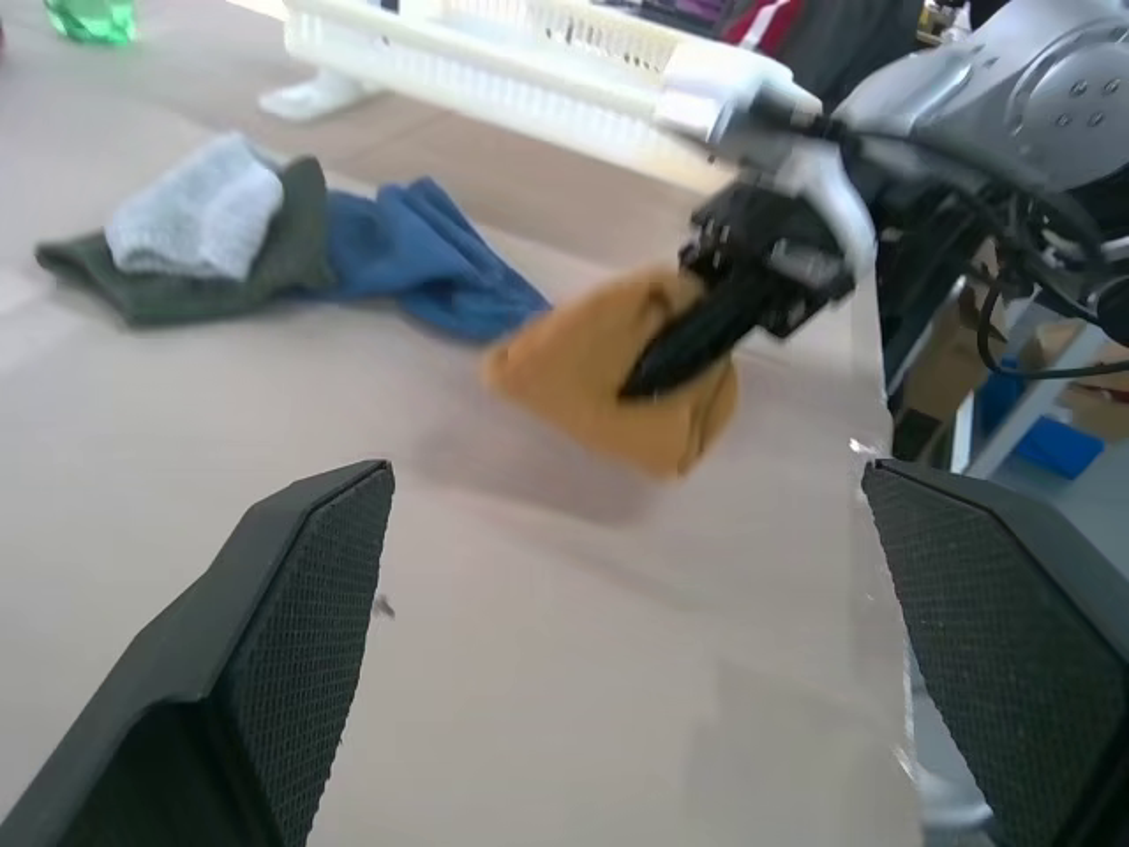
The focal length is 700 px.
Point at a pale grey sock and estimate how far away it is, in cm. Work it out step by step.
Pixel: (198, 221)
Edge pixels: (141, 272), (275, 175)
Size in the image = sqrt((275 - 141)^2 + (272 - 175)^2) = 165 px
Actual size ≈ 7.6 cm
Depth = focal length * actual size / size in the image = 700 * 7.6 / 165 = 32.2 cm
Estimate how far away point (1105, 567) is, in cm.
6.8
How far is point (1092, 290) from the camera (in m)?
0.27
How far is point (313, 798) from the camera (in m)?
0.07
